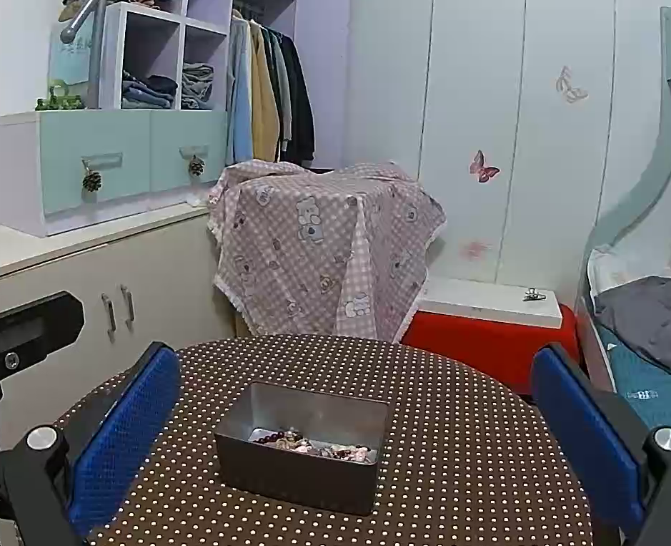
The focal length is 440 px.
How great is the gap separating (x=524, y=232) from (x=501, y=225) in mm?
99

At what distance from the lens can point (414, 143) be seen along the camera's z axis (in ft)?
5.791

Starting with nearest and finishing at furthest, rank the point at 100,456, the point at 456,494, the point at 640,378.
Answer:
the point at 100,456 < the point at 456,494 < the point at 640,378

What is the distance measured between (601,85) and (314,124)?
47.89 inches

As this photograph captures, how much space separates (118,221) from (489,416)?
98.7cm

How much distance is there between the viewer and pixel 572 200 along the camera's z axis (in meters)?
1.595

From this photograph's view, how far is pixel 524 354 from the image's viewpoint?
4.912 feet

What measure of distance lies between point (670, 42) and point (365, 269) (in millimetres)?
1484

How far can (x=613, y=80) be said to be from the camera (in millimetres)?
1386

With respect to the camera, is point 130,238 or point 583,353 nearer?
point 130,238

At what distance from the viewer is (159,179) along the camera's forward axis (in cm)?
118.1

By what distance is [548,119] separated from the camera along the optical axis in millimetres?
1540

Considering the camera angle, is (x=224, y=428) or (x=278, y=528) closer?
(x=278, y=528)

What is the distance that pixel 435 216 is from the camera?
167.5cm

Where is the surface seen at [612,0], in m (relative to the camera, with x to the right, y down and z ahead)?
(1.126, -1.074, 1.276)

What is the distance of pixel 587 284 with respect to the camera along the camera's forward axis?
61.86 inches

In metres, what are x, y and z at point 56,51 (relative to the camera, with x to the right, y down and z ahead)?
(-0.846, -0.628, 1.002)
